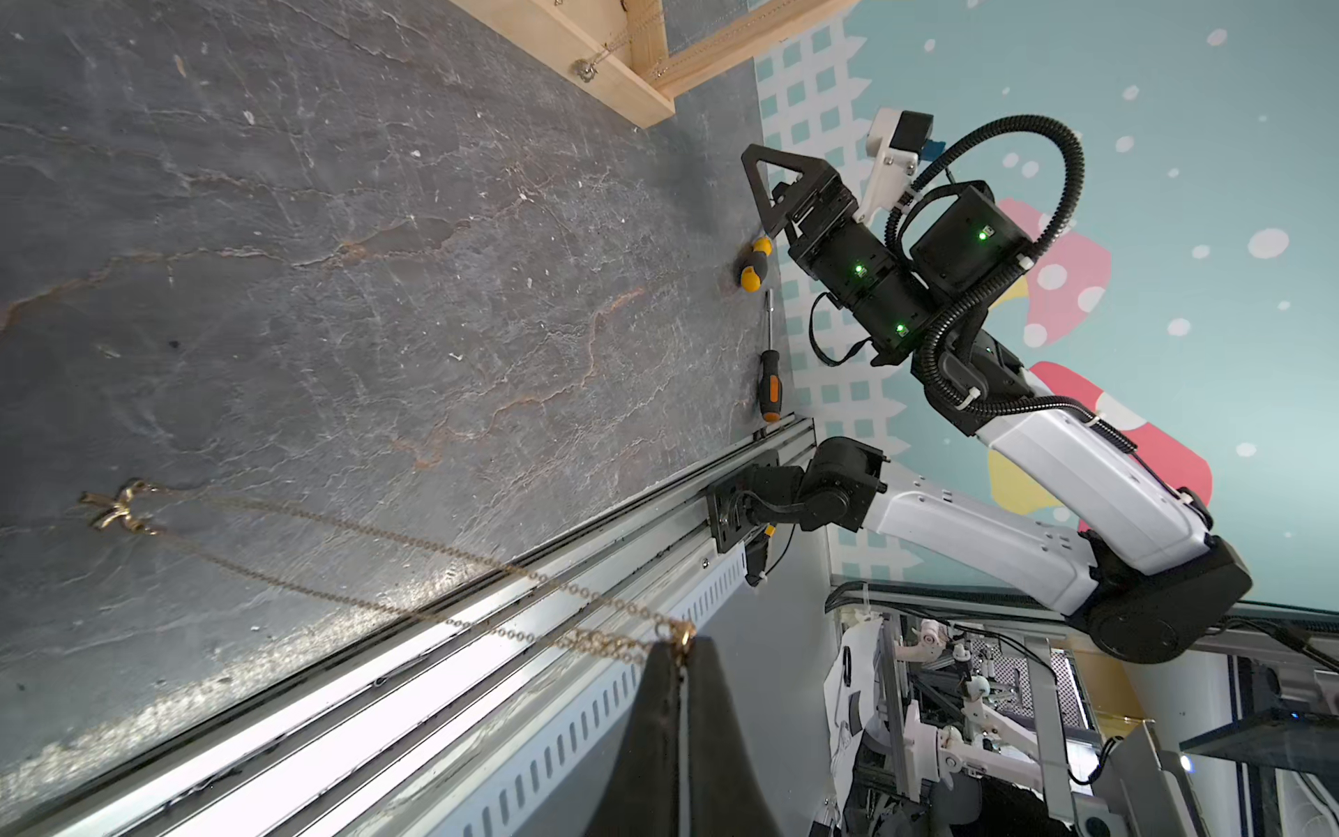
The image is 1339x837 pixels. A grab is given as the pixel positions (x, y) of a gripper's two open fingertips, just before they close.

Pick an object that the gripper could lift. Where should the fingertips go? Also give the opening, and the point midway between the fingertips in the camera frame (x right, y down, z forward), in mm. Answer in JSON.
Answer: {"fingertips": [[589, 672], [603, 614]], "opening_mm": 35, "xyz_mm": [-56, 156, 329]}

